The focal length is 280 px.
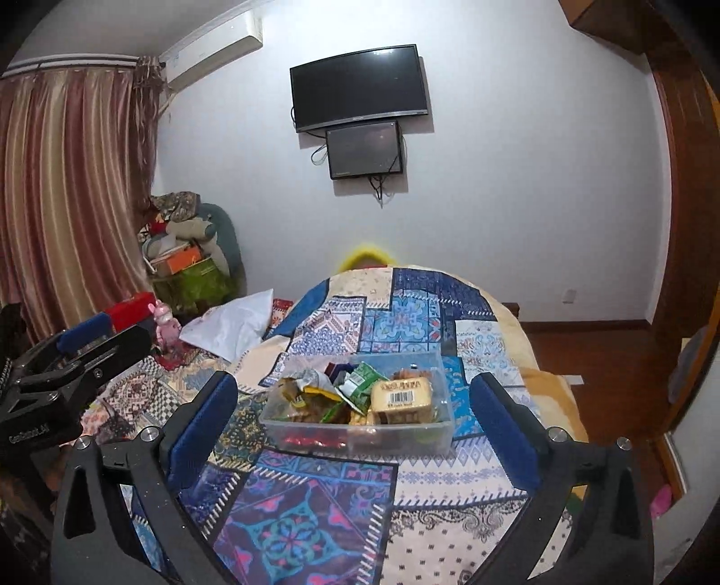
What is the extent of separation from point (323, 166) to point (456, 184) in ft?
2.436

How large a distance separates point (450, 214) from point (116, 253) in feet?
6.922

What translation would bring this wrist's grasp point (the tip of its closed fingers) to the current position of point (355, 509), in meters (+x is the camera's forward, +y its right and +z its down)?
(0.134, 0.003, 0.215)

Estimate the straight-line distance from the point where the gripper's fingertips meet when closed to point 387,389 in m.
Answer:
0.229

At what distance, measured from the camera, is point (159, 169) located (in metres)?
1.729

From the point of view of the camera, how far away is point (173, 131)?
5.129ft

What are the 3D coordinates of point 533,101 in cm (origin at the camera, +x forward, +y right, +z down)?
(96.3, 96.8, -105.1)

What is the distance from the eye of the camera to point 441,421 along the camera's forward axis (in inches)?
12.08

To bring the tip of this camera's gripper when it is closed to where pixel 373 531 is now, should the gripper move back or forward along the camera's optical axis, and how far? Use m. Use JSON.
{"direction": "forward", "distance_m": 0.103}

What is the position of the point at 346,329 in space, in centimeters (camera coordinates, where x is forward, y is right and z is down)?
(69.2, -1.4, 7.5)

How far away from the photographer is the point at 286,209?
1.620 meters

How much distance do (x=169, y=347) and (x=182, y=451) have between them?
4.002 ft

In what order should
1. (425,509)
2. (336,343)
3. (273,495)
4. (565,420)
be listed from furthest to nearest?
1. (336,343)
2. (565,420)
3. (273,495)
4. (425,509)

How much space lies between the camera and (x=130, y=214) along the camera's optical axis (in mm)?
1459

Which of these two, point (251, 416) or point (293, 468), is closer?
point (293, 468)

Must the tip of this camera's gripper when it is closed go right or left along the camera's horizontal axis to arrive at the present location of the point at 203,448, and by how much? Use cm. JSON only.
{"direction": "left", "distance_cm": 5.3}

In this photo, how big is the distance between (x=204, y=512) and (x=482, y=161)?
64.59 inches

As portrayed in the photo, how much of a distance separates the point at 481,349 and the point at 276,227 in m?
1.468

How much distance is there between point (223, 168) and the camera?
160.5 cm

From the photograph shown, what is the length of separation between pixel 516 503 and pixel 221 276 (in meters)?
1.855

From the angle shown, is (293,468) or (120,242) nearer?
(293,468)

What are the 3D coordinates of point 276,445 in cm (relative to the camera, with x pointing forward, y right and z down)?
(37.0, -11.4, 22.3)

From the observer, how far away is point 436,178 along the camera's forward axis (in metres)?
1.322

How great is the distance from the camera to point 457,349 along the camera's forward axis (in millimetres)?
590

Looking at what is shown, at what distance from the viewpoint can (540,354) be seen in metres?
1.307

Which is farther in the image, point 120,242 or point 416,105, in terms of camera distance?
point 120,242

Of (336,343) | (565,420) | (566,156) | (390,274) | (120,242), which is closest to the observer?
(565,420)
